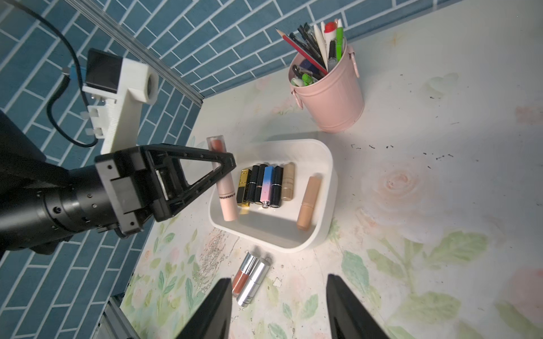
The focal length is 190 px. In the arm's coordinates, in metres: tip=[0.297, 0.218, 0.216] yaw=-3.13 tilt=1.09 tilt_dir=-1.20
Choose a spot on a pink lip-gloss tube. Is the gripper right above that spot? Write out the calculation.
Pink lip-gloss tube: pixel (225, 194)
Going straight down, the gripper lands at: (366, 289)
Error right in the picture ≈ -0.102 m
Error up in the picture ≈ 0.087 m
Picture right, in the arm's axes = (cos(yaw), sin(yaw)) = (cos(-3.13), sin(-3.13)) = (-1.000, -0.012)
Picture up, in the arm's axes = (-sin(yaw), cos(yaw)) = (0.012, -1.000)
Move = error right * picture right + error up * picture up = -0.102 * (-1.000, -0.012) + 0.087 * (0.012, -1.000) = (0.103, -0.086) m
Goal = tip + move = (0.297, 0.218) + (0.103, -0.086) = (0.400, 0.132) m
Distance to move = sqrt(0.103^2 + (-0.086)^2) = 0.134 m
Lined up (within 0.02 m)? 0.134 >= 0.02, so no
